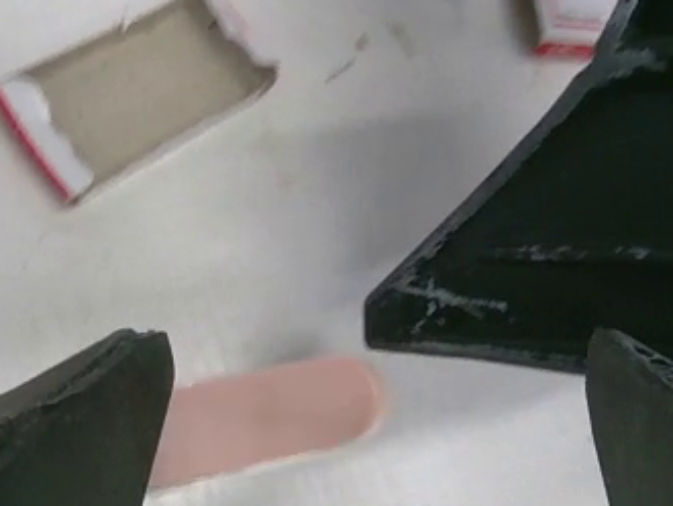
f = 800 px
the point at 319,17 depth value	28 cm.
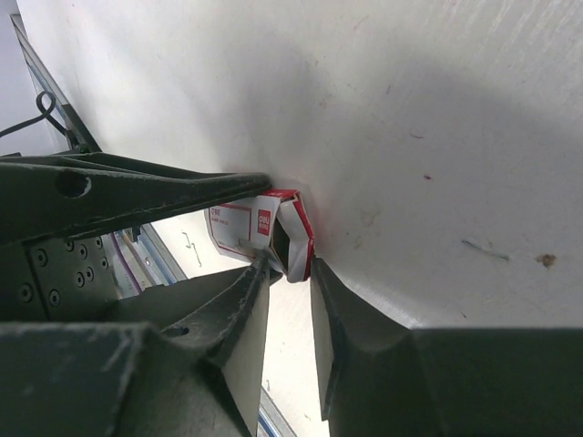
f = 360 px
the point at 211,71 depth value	16 cm.
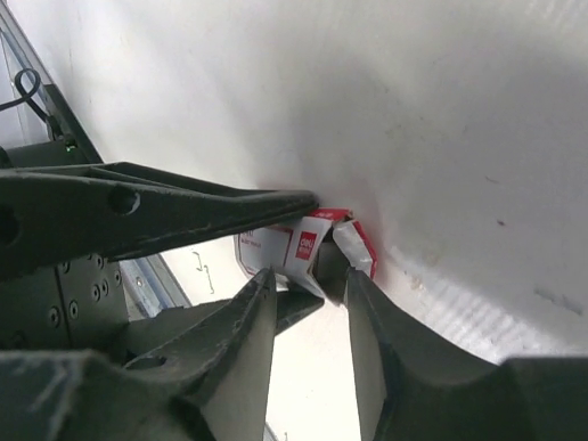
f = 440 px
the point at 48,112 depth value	48 cm.
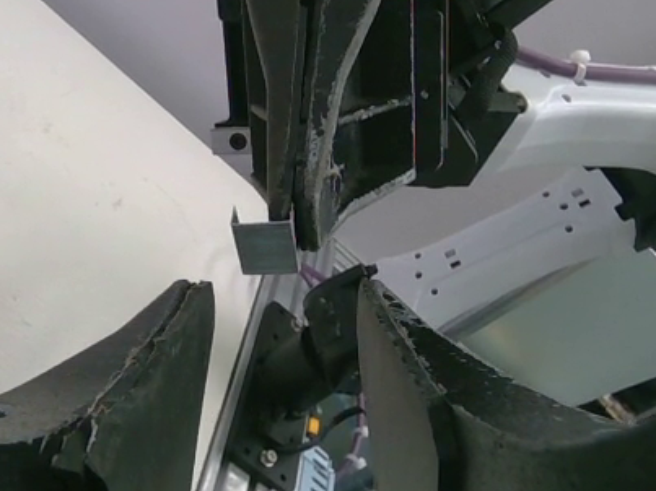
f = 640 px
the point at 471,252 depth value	50 cm.
